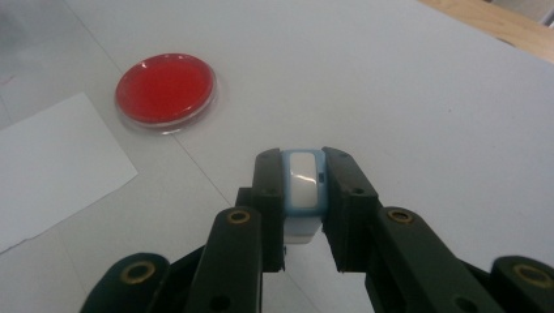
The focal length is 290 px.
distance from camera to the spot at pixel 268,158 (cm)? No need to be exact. about 10 centimeters
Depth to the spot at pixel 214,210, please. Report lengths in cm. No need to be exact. about 18 centimeters
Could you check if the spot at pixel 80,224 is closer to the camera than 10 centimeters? nope
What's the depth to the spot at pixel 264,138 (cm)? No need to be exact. about 21 centimeters
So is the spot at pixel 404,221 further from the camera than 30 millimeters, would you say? yep
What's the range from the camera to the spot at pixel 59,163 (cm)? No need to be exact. about 20 centimeters
